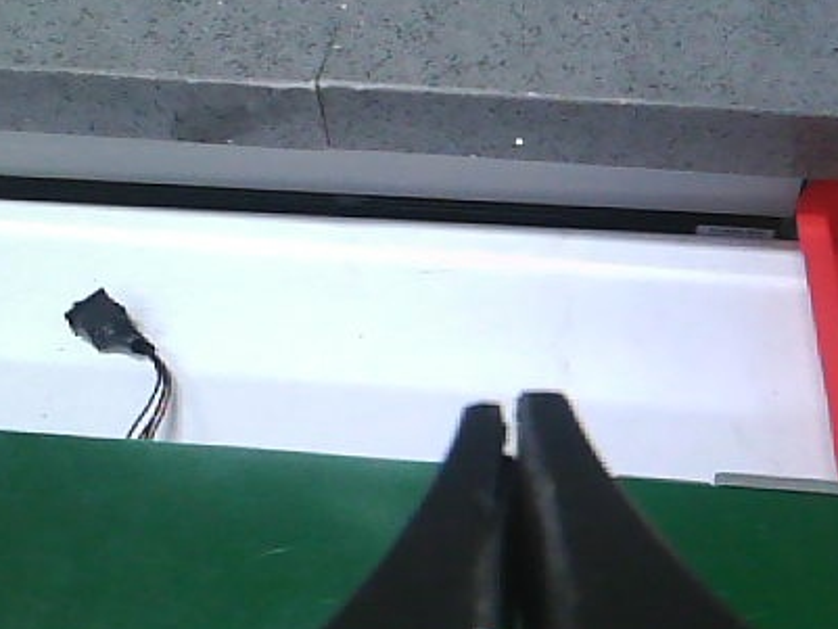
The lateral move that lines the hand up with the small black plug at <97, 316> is 0.189 m left.
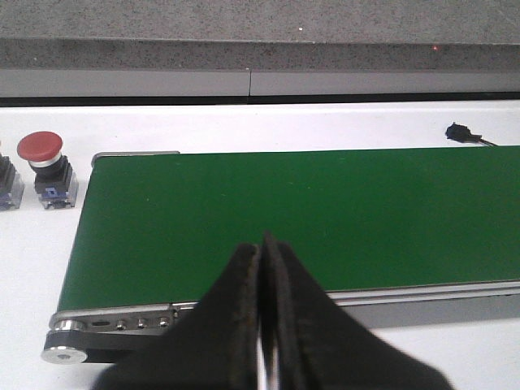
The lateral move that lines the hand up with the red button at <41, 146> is 0.195 m left.
